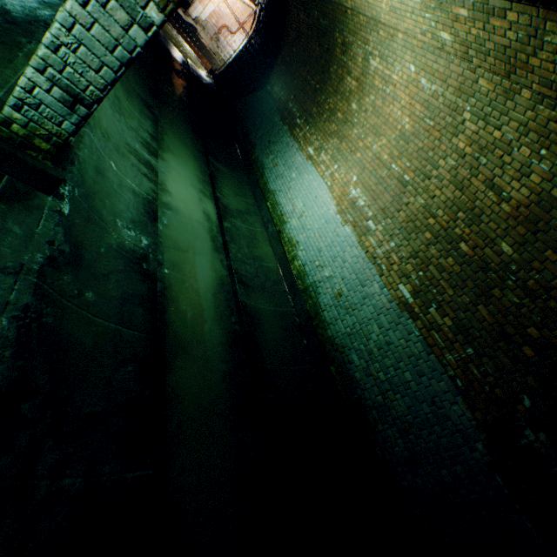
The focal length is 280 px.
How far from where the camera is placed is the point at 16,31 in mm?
3686

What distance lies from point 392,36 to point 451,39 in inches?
77.4

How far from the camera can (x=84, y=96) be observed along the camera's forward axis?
2.14 meters

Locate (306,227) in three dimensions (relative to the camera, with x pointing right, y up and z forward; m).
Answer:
(0.69, 1.24, 6.78)

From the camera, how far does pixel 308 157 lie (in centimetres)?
773

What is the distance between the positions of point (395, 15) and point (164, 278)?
216 inches

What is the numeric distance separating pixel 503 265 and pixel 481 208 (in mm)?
904

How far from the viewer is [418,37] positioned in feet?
14.0

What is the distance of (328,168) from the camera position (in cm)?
707

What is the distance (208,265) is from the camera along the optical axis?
5035 millimetres

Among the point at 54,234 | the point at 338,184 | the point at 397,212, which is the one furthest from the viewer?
the point at 338,184

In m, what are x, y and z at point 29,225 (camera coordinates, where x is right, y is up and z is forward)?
(-2.01, 0.42, 2.24)

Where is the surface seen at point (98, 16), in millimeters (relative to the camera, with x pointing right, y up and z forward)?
(-1188, 1734, 1841)

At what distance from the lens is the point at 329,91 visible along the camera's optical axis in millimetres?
7762

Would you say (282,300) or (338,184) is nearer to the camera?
(282,300)

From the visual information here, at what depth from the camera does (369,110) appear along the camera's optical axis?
20.7ft

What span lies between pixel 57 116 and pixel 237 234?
4396mm

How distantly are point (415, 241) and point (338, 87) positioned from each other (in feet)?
16.7

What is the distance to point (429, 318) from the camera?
4.41 m

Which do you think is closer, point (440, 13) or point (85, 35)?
point (85, 35)

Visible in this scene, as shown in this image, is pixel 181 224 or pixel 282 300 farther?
pixel 282 300

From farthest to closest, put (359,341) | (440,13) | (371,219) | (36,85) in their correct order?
1. (371,219)
2. (359,341)
3. (440,13)
4. (36,85)

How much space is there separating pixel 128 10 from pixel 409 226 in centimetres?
478
